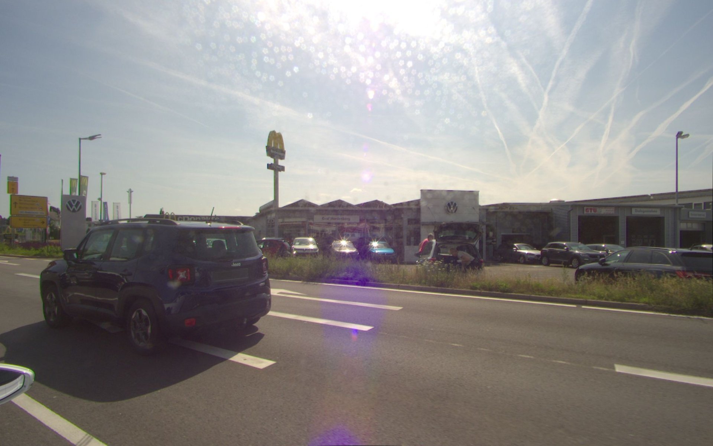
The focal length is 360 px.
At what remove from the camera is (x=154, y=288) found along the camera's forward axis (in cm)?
418

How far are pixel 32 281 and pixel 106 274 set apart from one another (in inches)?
354

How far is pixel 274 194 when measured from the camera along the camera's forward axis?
4421cm

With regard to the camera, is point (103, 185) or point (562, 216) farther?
point (103, 185)

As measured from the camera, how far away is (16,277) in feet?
39.3

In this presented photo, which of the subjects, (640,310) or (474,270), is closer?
(640,310)

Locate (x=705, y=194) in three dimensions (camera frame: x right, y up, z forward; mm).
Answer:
(42301, 4147, 44322)

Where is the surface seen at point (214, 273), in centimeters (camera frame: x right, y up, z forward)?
(-170, -50, 435)

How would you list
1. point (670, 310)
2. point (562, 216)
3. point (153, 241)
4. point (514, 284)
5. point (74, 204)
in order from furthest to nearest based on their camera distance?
point (562, 216) → point (74, 204) → point (514, 284) → point (670, 310) → point (153, 241)

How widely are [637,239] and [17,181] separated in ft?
171

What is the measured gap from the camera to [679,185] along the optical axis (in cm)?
3017

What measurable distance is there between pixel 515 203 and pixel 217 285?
118 ft

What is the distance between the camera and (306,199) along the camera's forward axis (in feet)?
92.6

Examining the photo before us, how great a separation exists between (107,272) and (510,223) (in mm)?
30907

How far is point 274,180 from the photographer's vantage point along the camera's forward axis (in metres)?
44.1

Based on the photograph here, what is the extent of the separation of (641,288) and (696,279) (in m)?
0.87

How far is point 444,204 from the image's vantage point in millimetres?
26264

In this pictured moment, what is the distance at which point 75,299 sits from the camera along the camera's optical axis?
5376mm

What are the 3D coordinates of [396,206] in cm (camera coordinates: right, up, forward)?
(350, 202, 3241)

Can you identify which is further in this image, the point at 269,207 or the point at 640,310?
the point at 269,207

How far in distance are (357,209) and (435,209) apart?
570 cm

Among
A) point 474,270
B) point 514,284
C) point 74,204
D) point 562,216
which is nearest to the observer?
point 514,284

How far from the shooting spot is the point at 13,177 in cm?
2780
